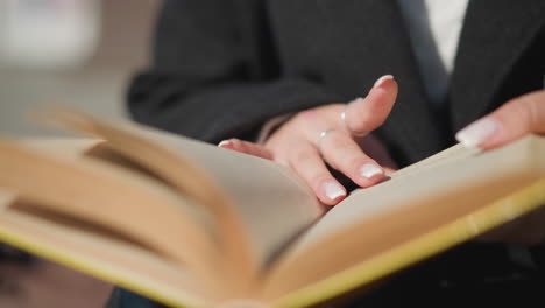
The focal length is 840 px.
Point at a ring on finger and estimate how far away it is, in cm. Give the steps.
Position in the image: (346, 123)
Edges: (344, 109), (358, 137)
Span in pixels = √((358 − 344)² + (137 − 109)²) = 31 px
Real span ≈ 1.8 cm
Distance = focal length × real span / span in pixels = 840 × 1.8 / 31 = 48.8 cm
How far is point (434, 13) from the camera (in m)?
0.56
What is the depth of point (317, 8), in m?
0.57
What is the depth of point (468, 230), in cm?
35.3
